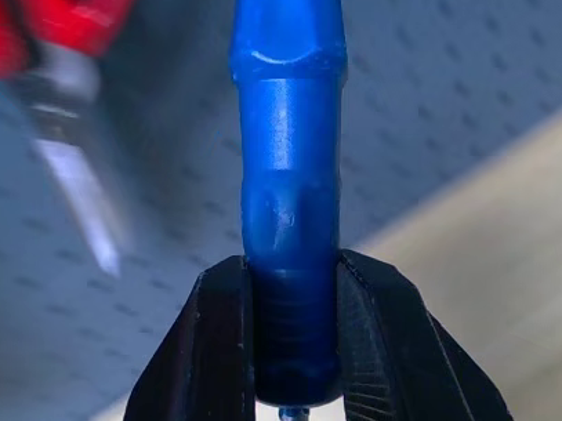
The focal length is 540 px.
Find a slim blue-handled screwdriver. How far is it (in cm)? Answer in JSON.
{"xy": [286, 97], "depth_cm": 9.1}
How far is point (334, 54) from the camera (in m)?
0.092
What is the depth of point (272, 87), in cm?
9.1
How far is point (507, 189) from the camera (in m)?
0.309
